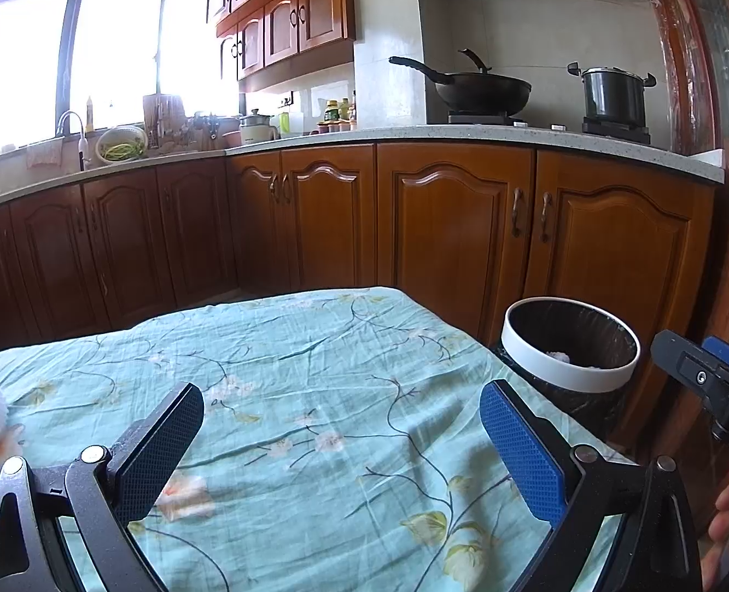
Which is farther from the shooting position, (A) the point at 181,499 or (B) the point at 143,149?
(B) the point at 143,149

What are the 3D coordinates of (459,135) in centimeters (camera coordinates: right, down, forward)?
(23.1, -37.5, 71.4)

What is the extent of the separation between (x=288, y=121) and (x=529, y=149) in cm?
115.1

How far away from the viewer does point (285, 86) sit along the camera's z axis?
178.7cm

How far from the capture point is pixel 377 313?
491 millimetres

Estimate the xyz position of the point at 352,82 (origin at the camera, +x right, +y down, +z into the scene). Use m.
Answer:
(-0.043, -1.099, 1.491)

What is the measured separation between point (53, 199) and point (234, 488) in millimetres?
1397

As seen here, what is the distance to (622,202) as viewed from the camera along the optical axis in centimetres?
54.0

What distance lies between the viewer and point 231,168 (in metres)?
1.416

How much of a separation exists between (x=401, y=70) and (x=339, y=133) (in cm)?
41.8

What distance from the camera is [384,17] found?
0.992 metres

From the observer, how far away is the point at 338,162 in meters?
1.003

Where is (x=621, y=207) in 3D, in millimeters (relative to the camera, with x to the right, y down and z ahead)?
(551, -180, 544)

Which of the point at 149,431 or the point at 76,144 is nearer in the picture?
the point at 149,431

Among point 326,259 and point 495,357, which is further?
point 326,259

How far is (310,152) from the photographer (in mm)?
1068

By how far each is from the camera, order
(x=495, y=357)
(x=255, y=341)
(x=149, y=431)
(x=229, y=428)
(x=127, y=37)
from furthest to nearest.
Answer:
1. (x=127, y=37)
2. (x=255, y=341)
3. (x=495, y=357)
4. (x=229, y=428)
5. (x=149, y=431)

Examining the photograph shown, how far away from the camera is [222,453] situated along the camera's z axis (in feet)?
0.799

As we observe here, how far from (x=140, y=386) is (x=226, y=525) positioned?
0.212 metres

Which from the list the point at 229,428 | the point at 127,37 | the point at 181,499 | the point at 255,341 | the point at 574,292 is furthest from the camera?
the point at 127,37

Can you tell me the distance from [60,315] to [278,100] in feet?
5.807

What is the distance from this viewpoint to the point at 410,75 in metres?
1.038

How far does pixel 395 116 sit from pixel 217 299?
3.968ft
